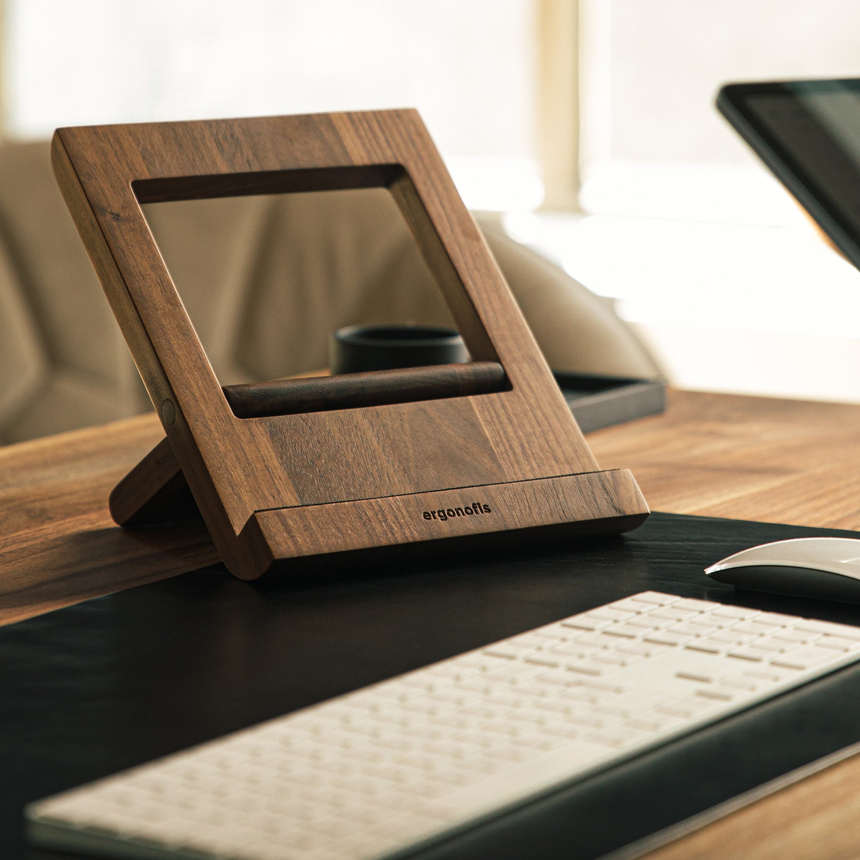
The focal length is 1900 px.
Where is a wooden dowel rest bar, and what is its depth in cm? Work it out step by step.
Location: (365, 389)
Opposite edges: (229, 402), (505, 377)
Apparent size = √((505 − 229)² + (402 − 377)²) = 277 px
True size ≈ 13.1 cm
Depth = focal length × true size ÷ apparent size = 1900 × 13.1 ÷ 277 = 89.9 cm
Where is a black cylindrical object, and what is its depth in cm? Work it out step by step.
Location: (394, 347)
Opposite edges: (329, 349), (464, 346)
Apparent size = √((464 − 329)² + (349 − 346)²) = 135 px
True size ≈ 7.6 cm
Depth = focal length × true size ÷ apparent size = 1900 × 7.6 ÷ 135 = 107.0 cm
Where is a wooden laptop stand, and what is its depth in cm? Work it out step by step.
Location: (339, 424)
Opposite edges: (56, 132), (619, 531)
Apparent size = √((619 − 56)² + (531 − 132)²) = 690 px
True size ≈ 32.2 cm
Depth = focal length × true size ÷ apparent size = 1900 × 32.2 ÷ 690 = 88.7 cm
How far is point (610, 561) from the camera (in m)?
0.854
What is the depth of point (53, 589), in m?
0.838
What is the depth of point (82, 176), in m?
0.881
